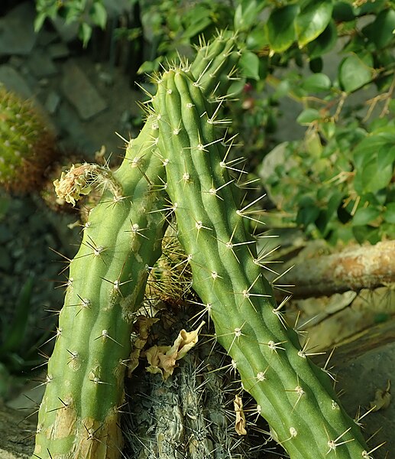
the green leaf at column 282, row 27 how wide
1.1 in.
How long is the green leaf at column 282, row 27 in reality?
1.8 in.
